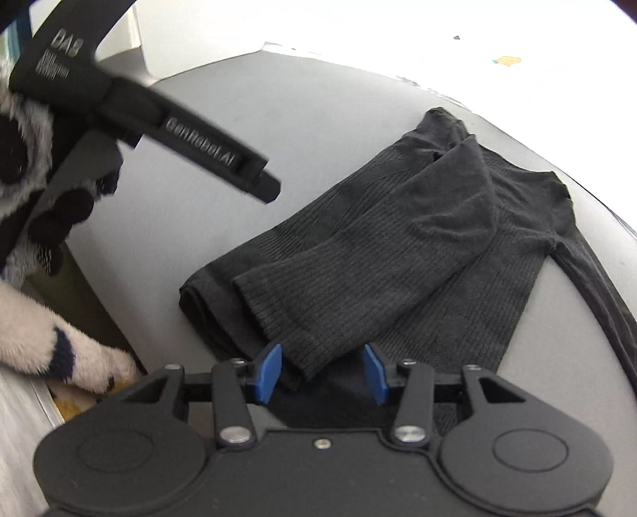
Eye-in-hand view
**How far does the camera sit from the surface at (511, 225)?**
30.2 cm

**What's the distance from my viewpoint to the surface at (517, 339)?**
22.5 cm

**If you stretched a string from the surface at (111, 243) straight to the surface at (387, 255), how long would it be?**
27.1 cm

